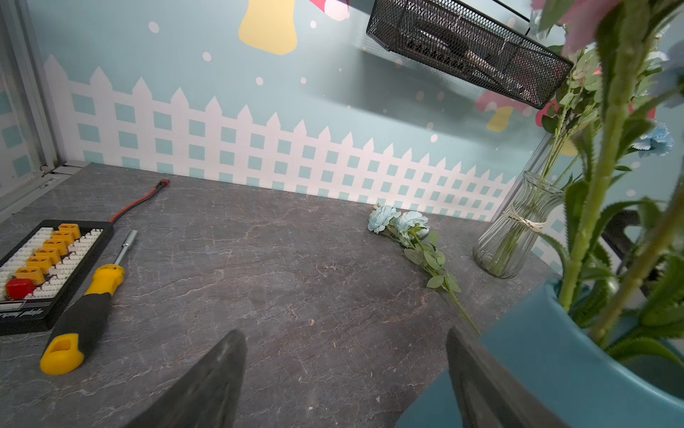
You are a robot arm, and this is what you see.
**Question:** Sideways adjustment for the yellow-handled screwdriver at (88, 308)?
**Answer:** left 247 millimetres

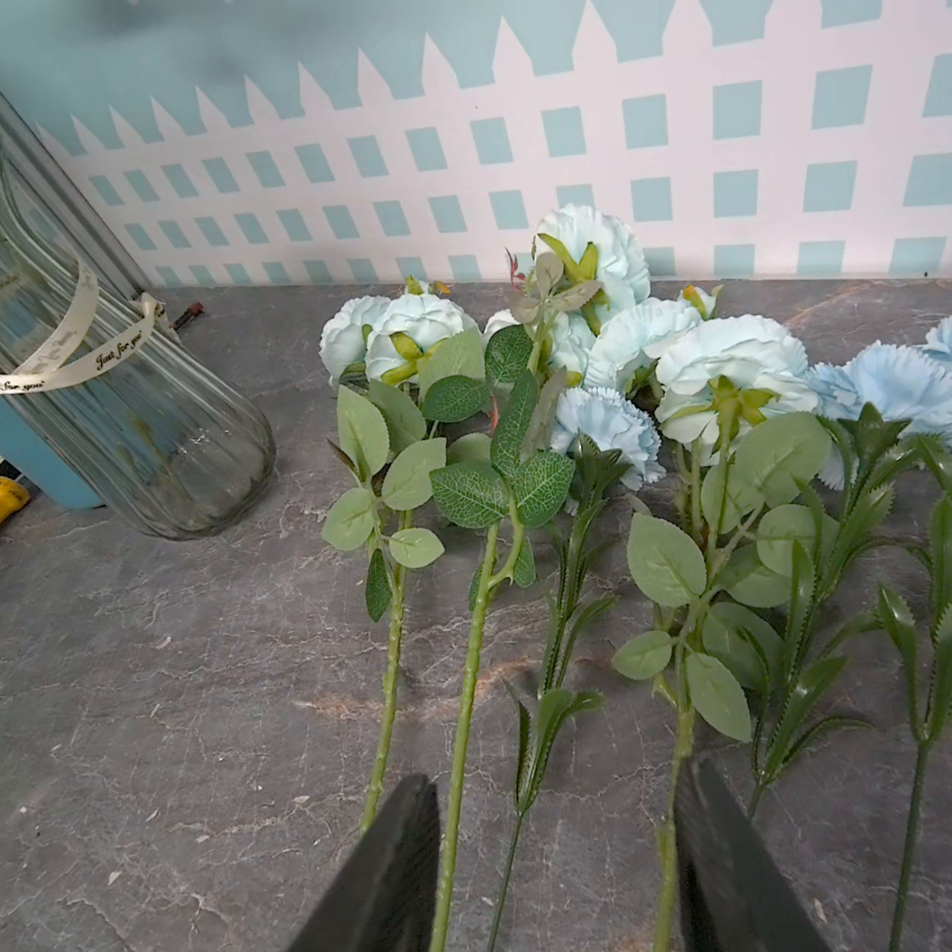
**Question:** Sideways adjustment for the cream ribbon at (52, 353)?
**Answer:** left 247 millimetres

